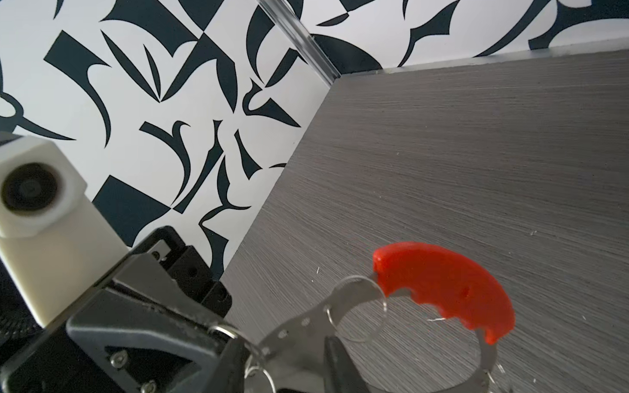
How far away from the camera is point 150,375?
132mm

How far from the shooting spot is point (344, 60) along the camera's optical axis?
687mm

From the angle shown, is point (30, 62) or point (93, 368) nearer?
point (93, 368)

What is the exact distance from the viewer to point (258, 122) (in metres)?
0.678

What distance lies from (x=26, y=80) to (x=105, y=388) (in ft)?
1.771

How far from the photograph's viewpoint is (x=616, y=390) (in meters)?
0.239

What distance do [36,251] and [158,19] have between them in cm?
54.5

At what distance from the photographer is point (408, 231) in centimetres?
39.9

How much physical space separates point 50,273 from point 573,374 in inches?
14.38

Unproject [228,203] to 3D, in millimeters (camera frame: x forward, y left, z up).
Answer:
(684, 213, -16)

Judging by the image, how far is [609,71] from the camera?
33.7 cm

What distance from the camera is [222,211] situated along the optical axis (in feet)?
2.235

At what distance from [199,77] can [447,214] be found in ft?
1.704

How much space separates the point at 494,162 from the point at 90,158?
0.647m

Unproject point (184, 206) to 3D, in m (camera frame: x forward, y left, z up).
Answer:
(0.624, 0.295, -0.021)

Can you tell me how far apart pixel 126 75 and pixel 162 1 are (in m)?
0.148

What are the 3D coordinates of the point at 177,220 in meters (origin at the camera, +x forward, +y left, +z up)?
(0.621, 0.311, -0.049)

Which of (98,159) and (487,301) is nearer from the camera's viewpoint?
(487,301)

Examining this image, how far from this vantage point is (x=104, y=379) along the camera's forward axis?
5.27 inches

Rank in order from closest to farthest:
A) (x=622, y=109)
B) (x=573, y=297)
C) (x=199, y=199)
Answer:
(x=573, y=297) → (x=622, y=109) → (x=199, y=199)

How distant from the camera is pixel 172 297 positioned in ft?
0.406

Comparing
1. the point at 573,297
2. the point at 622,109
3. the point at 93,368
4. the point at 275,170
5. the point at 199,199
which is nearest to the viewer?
the point at 93,368

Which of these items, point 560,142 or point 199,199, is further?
point 199,199
